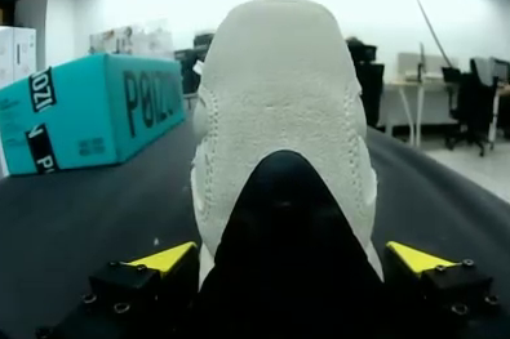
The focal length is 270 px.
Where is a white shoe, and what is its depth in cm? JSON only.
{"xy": [279, 87], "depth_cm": 9.1}
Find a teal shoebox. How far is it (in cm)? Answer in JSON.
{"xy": [87, 112], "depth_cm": 29.6}
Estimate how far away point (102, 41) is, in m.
2.70
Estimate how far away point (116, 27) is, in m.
2.70
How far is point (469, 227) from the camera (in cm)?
15.3
